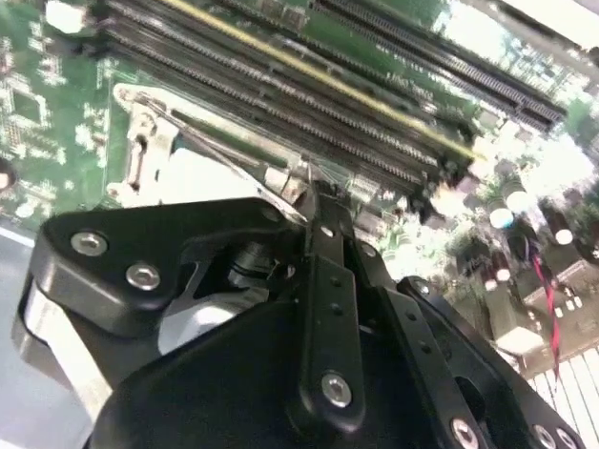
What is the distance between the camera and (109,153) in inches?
6.96

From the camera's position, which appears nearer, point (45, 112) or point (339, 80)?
point (339, 80)

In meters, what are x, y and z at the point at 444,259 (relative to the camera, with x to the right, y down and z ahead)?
(0.069, 0.017, 0.179)

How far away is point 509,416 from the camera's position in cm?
8.2

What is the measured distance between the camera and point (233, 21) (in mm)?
127

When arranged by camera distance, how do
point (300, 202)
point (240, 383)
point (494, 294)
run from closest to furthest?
1. point (240, 383)
2. point (300, 202)
3. point (494, 294)

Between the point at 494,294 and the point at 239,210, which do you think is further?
the point at 494,294

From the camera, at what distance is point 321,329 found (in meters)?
0.074

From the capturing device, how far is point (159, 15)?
130 mm

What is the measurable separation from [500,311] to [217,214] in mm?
143

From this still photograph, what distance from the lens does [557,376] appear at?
0.153m

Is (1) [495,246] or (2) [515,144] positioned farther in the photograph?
(1) [495,246]

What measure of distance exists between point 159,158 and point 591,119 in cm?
16.5

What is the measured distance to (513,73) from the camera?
0.122m

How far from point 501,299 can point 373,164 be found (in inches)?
3.58

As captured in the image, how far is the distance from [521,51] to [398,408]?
113 millimetres

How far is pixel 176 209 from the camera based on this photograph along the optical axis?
0.303 feet

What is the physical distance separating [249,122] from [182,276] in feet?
0.259

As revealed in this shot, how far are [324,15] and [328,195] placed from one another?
63 mm

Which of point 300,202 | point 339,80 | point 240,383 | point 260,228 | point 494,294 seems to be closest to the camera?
point 240,383

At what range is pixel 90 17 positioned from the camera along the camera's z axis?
12.5 centimetres

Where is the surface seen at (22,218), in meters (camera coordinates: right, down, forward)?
(-0.164, -0.003, 0.221)

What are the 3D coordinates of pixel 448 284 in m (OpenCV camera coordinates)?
(0.074, 0.030, 0.189)
